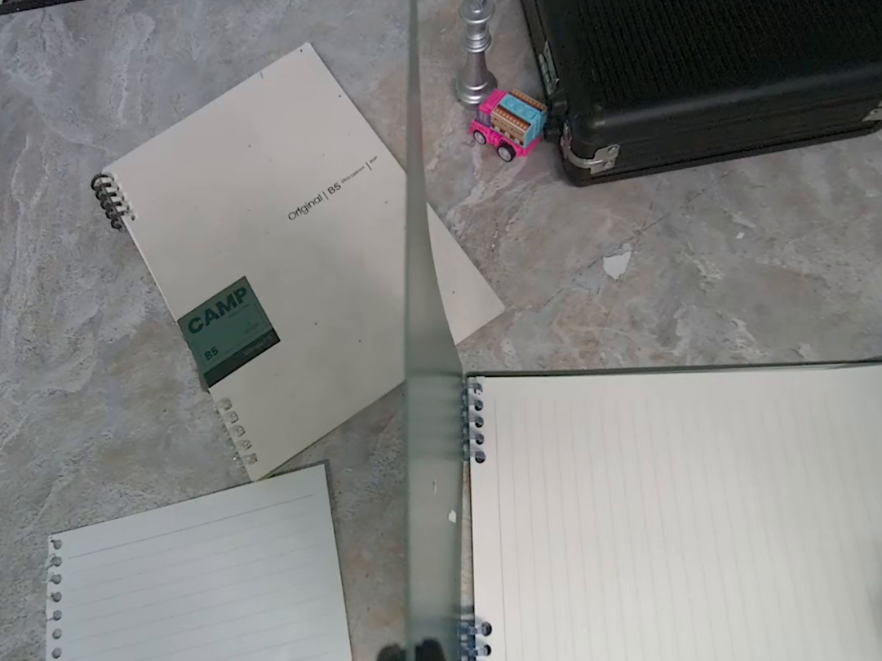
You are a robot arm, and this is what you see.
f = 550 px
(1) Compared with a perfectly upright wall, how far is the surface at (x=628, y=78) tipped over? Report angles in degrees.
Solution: 89°
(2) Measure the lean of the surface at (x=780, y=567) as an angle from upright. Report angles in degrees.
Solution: 89°
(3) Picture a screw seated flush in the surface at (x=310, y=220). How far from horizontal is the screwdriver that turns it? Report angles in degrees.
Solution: 90°
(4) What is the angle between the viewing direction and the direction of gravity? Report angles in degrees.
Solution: 22°
